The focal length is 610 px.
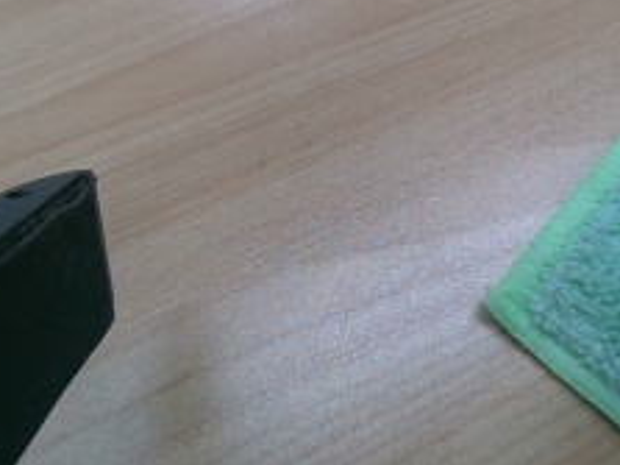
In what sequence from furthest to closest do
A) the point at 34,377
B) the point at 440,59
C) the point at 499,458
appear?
the point at 440,59 → the point at 499,458 → the point at 34,377

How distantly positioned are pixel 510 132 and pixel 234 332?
0.250 feet

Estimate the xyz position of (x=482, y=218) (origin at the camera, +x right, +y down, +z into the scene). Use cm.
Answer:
(3.8, -0.3, 12.8)

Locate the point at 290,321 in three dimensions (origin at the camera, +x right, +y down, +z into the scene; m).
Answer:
(-0.004, 0.018, 0.123)

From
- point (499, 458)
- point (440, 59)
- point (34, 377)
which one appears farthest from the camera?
point (440, 59)

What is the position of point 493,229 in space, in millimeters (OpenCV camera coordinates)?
(40, -1, 127)

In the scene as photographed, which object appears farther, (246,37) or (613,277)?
(246,37)

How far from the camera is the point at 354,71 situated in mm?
146

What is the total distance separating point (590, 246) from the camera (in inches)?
4.88

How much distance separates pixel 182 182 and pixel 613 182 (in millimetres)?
96

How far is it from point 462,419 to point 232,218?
0.062 m

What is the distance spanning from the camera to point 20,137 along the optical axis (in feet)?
0.476

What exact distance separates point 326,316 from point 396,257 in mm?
19

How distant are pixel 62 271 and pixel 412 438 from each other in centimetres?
6.9

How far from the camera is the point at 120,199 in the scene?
13.7cm

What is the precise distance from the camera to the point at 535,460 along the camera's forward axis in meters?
0.109

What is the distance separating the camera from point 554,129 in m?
0.136

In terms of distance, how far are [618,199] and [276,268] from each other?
0.251 ft

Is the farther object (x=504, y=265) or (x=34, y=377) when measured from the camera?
(x=504, y=265)

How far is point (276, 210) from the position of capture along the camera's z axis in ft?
0.436

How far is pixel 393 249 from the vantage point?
0.127 m

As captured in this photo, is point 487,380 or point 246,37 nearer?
point 487,380

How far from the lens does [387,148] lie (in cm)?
13.7
